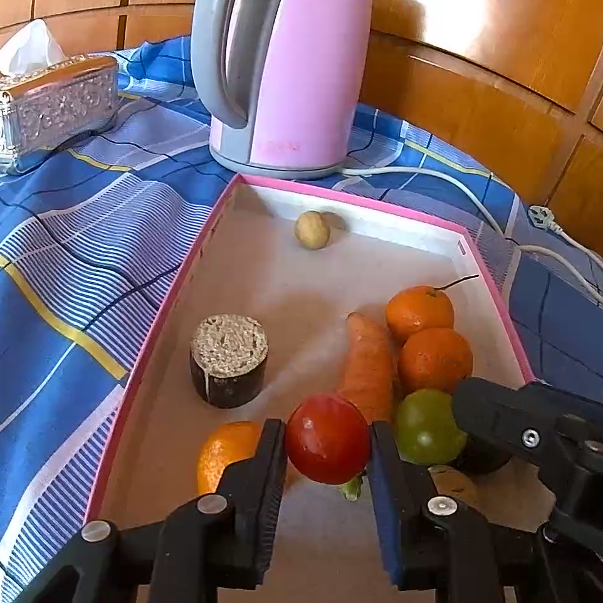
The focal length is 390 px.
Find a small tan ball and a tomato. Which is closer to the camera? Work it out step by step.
Small tan ball: at (312, 230), depth ≈ 24.8 cm
Tomato: at (328, 439), depth ≈ 10.4 cm
Comparison: 10.4 < 24.8
Closer: tomato
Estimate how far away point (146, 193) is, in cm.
27.0
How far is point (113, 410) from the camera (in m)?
0.14
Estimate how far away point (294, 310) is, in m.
0.22
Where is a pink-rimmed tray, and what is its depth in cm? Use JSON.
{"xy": [165, 319], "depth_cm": 16.0}
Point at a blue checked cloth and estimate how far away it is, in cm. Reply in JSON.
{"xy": [14, 282], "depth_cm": 17.4}
